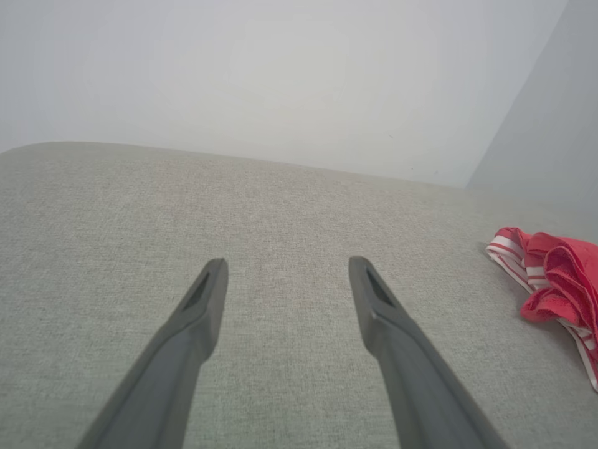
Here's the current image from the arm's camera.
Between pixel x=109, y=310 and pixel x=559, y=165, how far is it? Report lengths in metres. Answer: 0.830
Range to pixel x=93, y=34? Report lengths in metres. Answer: 0.487
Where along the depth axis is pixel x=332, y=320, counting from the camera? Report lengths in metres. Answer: 0.229
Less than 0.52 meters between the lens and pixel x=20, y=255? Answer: Yep.
